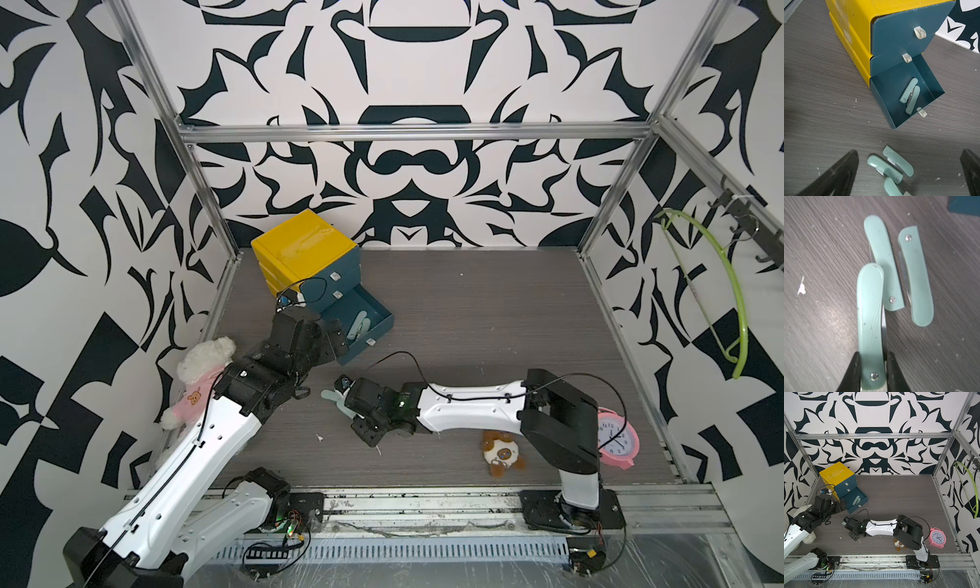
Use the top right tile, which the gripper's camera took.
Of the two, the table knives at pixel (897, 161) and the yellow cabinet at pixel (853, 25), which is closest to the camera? The yellow cabinet.
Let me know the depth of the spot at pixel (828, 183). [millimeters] Its depth is about 73 mm.
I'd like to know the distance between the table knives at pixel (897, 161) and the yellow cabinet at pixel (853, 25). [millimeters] Around 295 mm, point to point.
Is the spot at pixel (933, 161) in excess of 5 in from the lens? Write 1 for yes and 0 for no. 1
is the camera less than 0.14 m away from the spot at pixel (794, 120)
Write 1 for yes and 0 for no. 0
